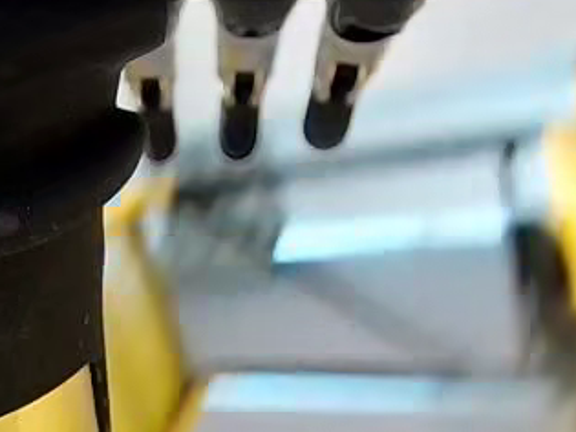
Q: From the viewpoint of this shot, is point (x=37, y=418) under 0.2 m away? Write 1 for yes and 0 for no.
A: 1
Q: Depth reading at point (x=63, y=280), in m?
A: 0.063 m.
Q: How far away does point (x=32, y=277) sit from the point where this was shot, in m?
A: 0.059 m.
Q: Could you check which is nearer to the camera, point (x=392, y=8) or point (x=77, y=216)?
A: Point (x=77, y=216).
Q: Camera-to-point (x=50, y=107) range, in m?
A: 0.052 m.
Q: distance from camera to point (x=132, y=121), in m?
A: 0.068 m.
